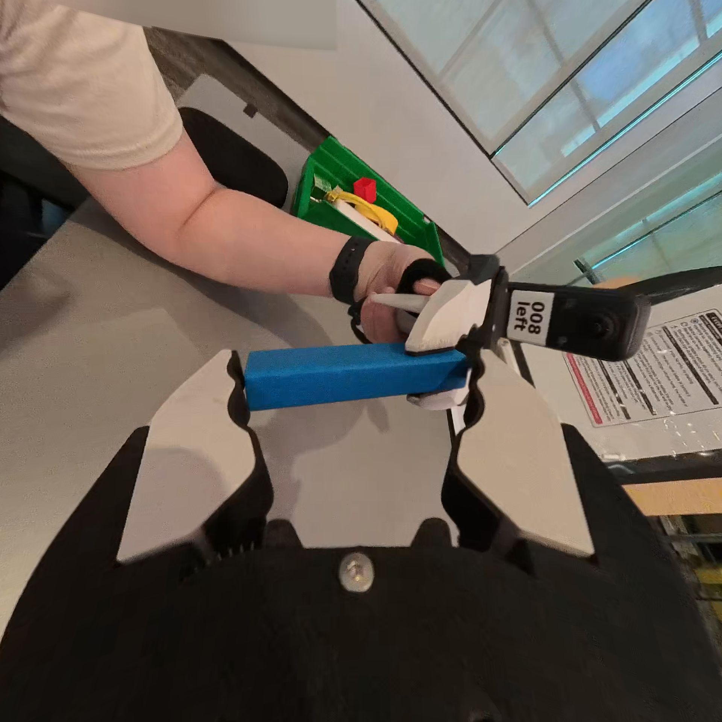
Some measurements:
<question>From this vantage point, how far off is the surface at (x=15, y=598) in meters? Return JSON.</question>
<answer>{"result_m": 0.19}</answer>
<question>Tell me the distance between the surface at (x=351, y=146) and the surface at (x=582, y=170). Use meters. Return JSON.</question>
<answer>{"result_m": 2.14}</answer>
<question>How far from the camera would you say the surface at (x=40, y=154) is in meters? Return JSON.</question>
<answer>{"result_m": 0.42}</answer>
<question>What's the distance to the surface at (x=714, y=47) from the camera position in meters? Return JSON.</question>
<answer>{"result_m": 2.19}</answer>
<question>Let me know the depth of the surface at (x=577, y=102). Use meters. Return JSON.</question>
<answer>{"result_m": 2.44}</answer>
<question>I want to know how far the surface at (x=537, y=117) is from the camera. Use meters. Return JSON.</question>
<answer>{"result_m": 2.52}</answer>
